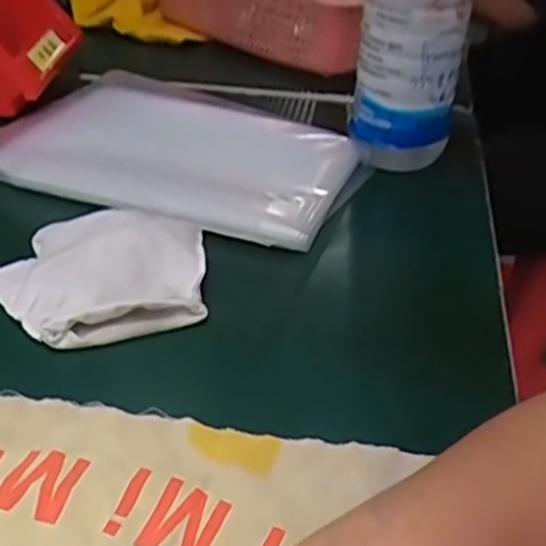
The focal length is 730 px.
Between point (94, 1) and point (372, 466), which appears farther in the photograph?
point (94, 1)

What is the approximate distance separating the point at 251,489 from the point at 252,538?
2.3 cm

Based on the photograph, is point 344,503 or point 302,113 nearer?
point 344,503

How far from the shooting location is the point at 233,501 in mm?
293

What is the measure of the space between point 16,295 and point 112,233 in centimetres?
6.1

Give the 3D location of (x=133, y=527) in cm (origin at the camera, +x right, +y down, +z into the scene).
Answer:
(-5.6, 10.1, 28.2)

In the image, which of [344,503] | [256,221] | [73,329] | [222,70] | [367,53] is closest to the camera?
[344,503]

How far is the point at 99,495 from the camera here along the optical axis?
0.961ft

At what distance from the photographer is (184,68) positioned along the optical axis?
72.1cm

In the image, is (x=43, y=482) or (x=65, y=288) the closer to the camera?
(x=43, y=482)

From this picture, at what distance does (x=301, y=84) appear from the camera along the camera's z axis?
2.116 feet

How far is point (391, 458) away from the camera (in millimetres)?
310

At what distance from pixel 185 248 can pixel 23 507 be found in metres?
0.174

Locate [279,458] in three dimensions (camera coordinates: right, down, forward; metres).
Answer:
(0.003, 0.081, 0.310)

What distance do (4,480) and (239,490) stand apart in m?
0.098

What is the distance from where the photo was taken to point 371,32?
504 mm

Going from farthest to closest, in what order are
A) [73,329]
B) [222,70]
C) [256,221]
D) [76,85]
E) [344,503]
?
[222,70]
[76,85]
[256,221]
[73,329]
[344,503]

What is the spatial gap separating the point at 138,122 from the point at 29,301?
0.180 m

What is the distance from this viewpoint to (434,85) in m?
0.497

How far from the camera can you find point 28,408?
329mm

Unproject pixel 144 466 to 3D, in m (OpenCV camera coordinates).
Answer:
(-0.055, 0.083, 0.304)

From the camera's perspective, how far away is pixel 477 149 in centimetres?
58.9

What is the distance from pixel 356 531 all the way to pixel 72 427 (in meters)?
0.165
